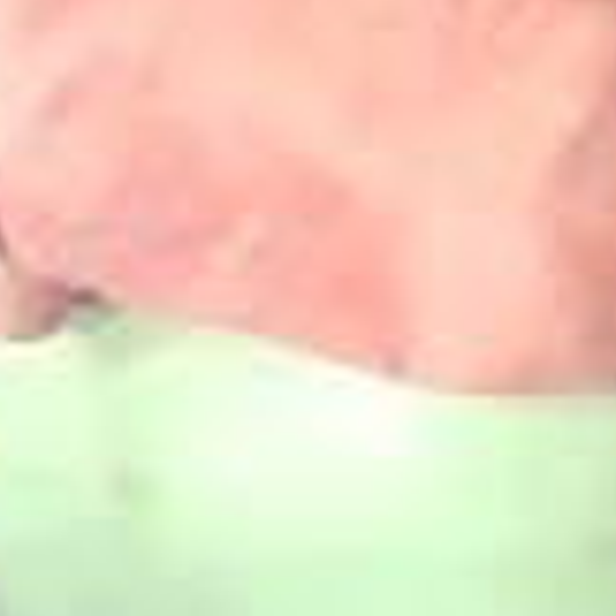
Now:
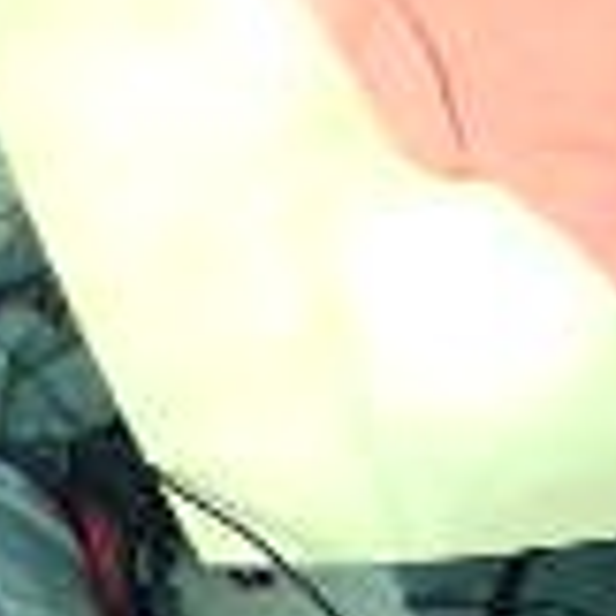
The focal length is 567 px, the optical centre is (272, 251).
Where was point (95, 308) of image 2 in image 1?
out of view
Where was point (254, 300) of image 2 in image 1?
out of view
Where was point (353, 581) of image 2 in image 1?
out of view
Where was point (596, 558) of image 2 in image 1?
out of view
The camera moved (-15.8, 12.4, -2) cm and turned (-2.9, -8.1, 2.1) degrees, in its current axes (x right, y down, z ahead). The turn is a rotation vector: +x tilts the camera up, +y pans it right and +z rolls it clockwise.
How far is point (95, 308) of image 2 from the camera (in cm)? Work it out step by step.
Same point in image 1: out of view, so can't triangulate
Estimated depth: about 41.0 cm
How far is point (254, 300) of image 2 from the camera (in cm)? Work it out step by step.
Same point in image 1: out of view, so can't triangulate
Estimated depth: about 31.8 cm
